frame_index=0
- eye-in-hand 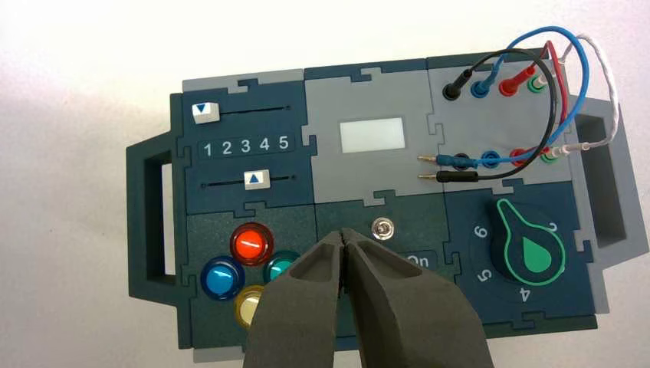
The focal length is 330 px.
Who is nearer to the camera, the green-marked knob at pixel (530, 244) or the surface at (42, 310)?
green-marked knob at pixel (530, 244)

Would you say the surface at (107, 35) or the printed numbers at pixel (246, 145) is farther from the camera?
surface at (107, 35)

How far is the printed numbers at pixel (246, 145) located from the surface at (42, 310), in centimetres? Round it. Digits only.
29

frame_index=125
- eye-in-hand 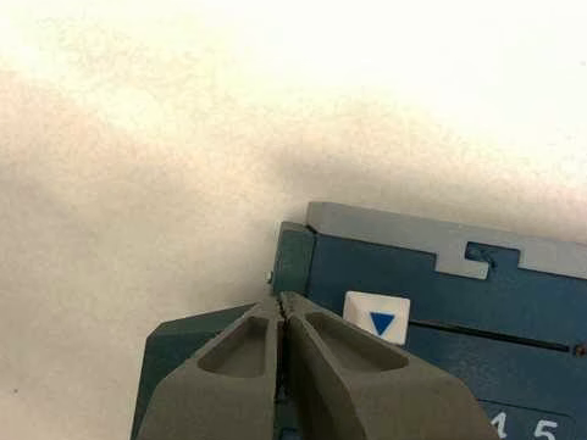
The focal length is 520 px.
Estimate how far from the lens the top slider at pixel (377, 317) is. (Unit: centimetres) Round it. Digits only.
15

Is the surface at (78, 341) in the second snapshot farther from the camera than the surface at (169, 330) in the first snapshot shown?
no

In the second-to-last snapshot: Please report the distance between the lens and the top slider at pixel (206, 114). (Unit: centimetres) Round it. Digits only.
25

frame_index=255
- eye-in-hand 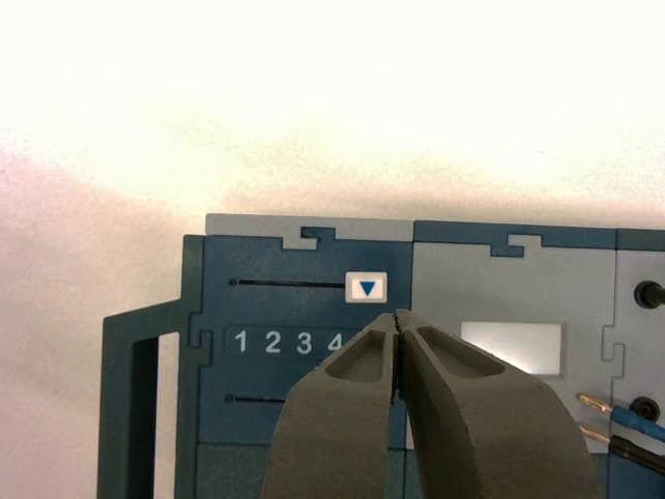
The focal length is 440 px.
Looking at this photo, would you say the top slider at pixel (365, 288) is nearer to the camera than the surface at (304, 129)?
yes

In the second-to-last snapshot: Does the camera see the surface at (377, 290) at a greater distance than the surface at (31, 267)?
no

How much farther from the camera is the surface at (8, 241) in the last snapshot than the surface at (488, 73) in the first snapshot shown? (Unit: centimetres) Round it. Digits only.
6

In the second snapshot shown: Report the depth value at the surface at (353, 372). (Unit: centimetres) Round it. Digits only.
9

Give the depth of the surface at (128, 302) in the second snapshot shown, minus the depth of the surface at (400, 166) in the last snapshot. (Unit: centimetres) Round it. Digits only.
-5

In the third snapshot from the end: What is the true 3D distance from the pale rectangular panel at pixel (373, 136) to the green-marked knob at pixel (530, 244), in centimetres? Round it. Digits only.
14

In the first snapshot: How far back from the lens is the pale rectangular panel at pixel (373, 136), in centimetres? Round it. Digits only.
26

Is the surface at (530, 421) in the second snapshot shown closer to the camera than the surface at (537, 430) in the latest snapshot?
no

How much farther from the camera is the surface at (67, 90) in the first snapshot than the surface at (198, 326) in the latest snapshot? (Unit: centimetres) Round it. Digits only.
14

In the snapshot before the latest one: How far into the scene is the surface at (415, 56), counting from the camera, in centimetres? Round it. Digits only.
25

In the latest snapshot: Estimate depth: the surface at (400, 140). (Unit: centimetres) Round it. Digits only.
30

